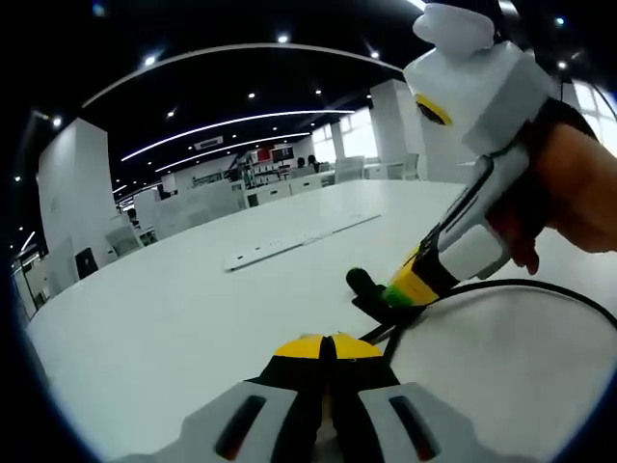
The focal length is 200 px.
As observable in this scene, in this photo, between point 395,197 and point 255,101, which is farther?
point 255,101

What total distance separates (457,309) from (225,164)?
5978 millimetres

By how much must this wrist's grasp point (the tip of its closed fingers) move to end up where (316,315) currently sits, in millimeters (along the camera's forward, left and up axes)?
(30, 3, -12)

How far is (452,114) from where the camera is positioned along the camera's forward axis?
0.226 feet

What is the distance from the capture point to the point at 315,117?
5.069m

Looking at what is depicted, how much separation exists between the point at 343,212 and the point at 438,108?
1.200ft

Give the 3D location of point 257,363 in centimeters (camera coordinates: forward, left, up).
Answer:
(11.4, 4.4, -8.5)

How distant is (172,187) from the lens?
4.590 meters

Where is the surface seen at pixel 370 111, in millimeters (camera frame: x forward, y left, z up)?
(4555, -1253, 3359)

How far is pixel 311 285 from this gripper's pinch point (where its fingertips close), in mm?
74

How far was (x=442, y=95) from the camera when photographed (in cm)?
6.4

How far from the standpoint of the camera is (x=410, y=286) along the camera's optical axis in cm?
11.0

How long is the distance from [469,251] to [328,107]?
19.272ft

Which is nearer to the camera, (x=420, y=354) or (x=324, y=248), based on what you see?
(x=420, y=354)

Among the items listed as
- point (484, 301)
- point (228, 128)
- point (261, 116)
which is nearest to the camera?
point (484, 301)

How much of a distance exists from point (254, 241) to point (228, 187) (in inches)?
26.79

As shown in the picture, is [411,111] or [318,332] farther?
[411,111]

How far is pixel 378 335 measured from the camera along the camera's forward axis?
118mm

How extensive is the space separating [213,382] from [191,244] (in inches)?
17.88

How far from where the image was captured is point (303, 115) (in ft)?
16.094

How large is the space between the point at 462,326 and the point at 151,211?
1.062m

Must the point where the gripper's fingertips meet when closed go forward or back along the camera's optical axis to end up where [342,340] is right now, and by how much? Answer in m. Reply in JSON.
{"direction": "back", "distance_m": 0.033}

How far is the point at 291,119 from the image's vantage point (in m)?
4.996

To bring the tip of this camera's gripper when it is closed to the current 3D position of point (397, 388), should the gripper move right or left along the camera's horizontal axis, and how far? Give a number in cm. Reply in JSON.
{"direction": "right", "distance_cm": 2.9}

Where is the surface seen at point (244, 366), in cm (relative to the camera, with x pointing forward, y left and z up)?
(11.1, 5.4, -8.7)

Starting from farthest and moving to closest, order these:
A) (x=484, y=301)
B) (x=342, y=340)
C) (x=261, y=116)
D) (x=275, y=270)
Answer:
(x=261, y=116), (x=275, y=270), (x=484, y=301), (x=342, y=340)

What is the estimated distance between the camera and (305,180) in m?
2.303
